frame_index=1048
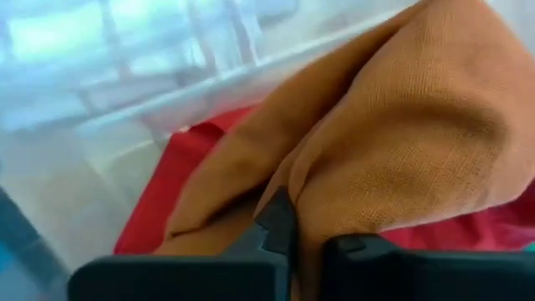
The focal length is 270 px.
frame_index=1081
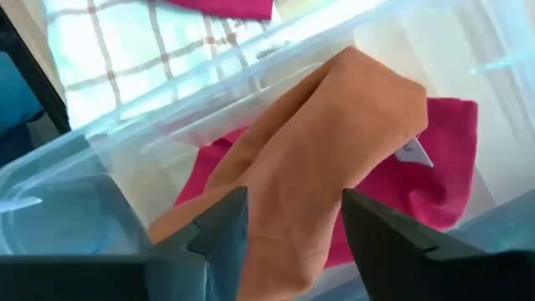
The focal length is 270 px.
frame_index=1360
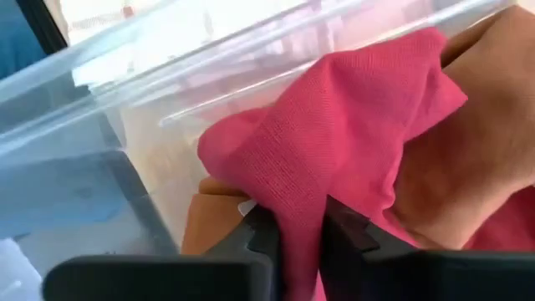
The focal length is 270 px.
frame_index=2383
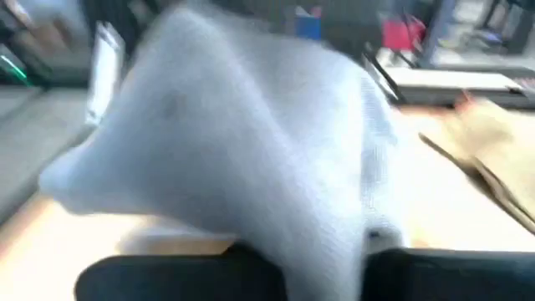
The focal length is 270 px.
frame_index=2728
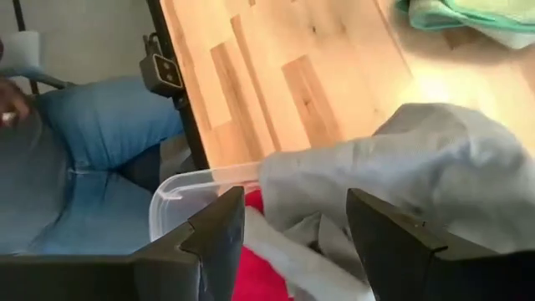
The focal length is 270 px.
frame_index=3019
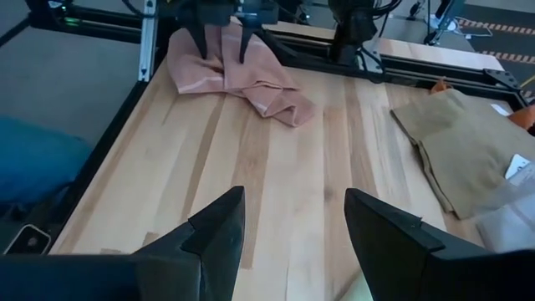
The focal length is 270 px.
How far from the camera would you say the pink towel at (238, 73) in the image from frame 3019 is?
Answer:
0.483 m from the camera.
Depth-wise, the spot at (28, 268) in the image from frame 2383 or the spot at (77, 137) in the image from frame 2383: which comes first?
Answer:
The closer one is the spot at (28, 268) in the image from frame 2383.
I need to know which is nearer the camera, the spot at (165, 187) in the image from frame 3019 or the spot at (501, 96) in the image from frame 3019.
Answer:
Closer: the spot at (165, 187) in the image from frame 3019
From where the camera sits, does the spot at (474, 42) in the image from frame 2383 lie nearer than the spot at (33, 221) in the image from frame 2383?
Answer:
no
